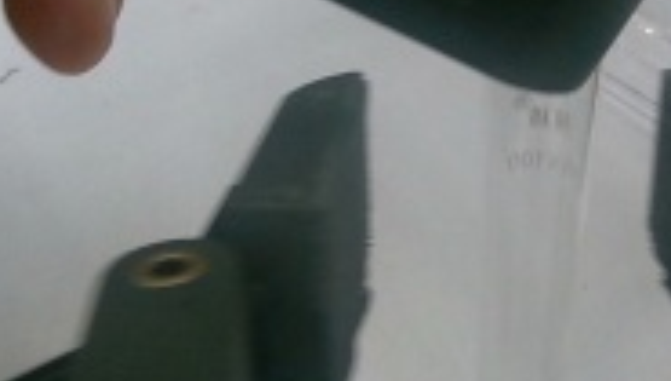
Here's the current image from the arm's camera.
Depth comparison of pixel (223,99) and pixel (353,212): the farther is pixel (223,99).
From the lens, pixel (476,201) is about 230mm away.
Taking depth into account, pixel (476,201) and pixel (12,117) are 149mm apart.
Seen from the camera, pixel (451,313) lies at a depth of 206mm.
